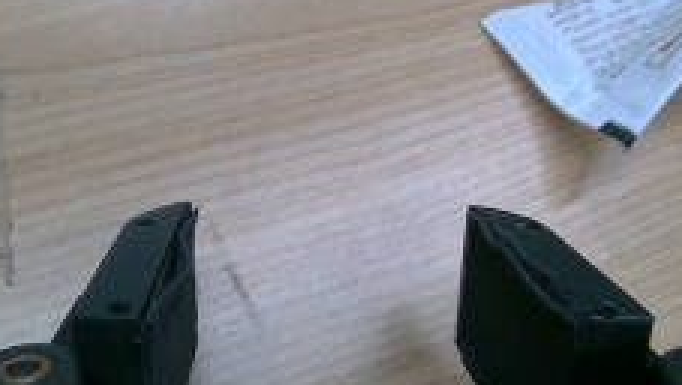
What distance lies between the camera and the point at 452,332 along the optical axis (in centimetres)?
11.9

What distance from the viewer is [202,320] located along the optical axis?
109mm

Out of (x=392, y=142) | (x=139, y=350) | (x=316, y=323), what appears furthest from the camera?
(x=392, y=142)

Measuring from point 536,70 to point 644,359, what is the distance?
0.283 feet

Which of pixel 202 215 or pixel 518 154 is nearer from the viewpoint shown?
pixel 202 215

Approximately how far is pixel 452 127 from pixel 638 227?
0.042m

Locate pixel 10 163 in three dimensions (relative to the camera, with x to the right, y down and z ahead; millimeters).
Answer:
(-60, -5, 113)

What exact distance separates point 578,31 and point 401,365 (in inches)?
3.29

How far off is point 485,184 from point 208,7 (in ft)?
0.226

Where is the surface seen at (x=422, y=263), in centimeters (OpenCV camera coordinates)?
(1.5, 1.3, 12.3)

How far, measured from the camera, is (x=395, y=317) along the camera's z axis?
4.63 inches

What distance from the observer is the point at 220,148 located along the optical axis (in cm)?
12.5

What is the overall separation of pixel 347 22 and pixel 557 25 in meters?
0.046

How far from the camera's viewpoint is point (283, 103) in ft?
0.434

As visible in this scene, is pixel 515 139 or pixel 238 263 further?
pixel 515 139

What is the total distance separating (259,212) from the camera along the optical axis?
120 mm

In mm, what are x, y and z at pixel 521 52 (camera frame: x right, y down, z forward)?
(39, -30, 148)

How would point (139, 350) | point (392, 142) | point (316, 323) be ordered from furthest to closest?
point (392, 142) > point (316, 323) > point (139, 350)

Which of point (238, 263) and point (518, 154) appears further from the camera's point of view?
point (518, 154)

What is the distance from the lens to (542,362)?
0.077m

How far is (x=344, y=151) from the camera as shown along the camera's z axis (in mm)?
130

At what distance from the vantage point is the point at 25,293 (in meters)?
0.104

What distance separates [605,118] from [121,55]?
9.6 centimetres
